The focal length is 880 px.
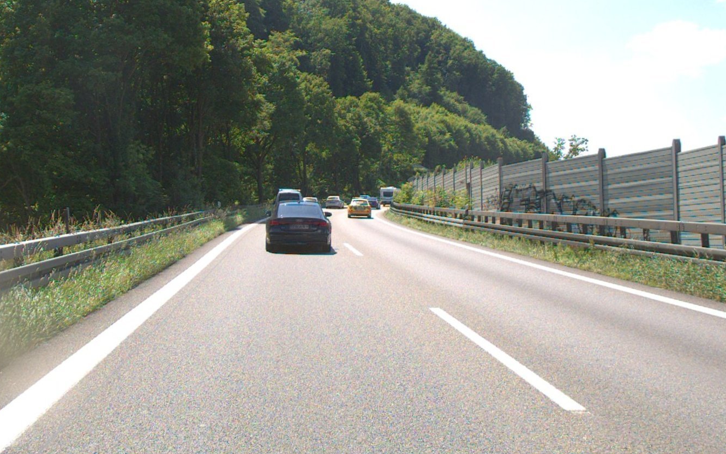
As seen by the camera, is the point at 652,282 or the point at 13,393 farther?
the point at 652,282

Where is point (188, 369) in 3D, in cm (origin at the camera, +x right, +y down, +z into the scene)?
(-153, 119, 771)

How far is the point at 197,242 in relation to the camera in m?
25.7

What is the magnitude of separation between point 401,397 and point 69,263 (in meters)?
7.18

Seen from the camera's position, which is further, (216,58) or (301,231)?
(216,58)

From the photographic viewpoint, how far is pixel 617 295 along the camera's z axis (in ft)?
48.5

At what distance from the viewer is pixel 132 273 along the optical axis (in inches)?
580

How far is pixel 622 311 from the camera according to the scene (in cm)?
1260

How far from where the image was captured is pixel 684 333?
1061 centimetres

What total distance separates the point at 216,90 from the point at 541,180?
3021 cm

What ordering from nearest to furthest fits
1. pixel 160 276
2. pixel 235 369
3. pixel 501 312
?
pixel 235 369 → pixel 501 312 → pixel 160 276

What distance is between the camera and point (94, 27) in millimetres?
40351

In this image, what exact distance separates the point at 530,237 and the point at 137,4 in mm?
23403

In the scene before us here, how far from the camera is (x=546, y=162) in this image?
1415 inches

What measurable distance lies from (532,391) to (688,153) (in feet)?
73.1

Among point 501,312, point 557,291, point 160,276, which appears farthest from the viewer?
point 160,276

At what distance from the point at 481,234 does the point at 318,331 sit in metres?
23.8

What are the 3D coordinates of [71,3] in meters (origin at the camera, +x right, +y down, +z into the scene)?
(-13.95, -10.19, 41.12)

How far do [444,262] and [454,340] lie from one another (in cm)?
1211

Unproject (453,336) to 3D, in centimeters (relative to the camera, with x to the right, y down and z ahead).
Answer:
(100, 115, 986)

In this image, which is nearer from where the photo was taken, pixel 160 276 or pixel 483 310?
pixel 483 310

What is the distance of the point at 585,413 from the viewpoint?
6.56 meters

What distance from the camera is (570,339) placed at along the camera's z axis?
990 cm
